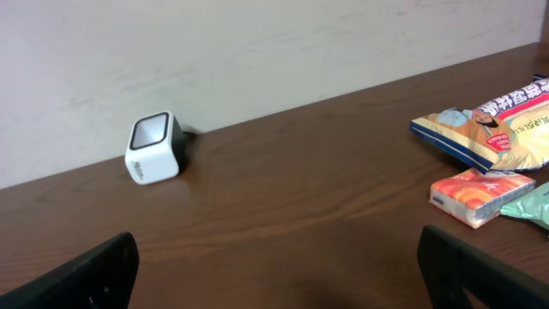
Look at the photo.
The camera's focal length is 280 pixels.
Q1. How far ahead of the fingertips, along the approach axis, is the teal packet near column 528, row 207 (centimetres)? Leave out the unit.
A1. 13.8

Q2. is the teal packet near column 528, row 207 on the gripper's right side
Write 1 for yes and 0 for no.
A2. 1

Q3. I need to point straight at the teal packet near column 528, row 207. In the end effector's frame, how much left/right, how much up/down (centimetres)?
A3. right: 23.3; down: 7.8

